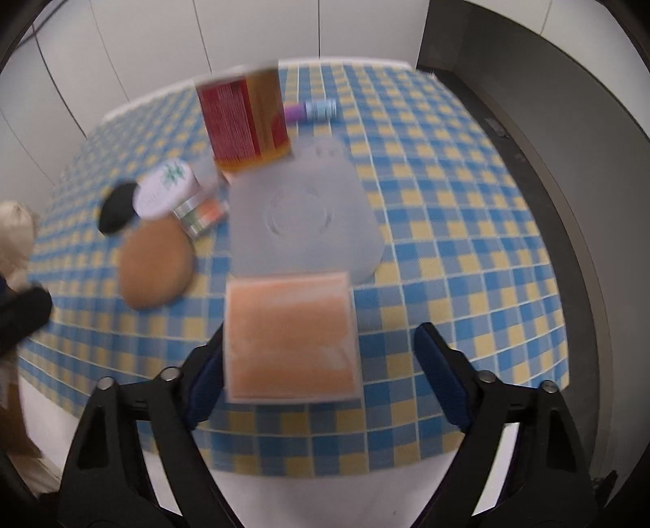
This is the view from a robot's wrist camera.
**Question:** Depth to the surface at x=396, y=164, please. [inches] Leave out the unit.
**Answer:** 7.4

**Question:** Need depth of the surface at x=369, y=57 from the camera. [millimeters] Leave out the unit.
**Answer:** 816

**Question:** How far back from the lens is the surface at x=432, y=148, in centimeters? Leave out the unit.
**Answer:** 19.8

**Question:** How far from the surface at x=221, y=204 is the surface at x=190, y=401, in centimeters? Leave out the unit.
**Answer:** 13.6

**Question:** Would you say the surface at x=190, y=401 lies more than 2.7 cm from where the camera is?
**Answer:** yes

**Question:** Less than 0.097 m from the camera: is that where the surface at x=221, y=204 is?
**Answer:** no

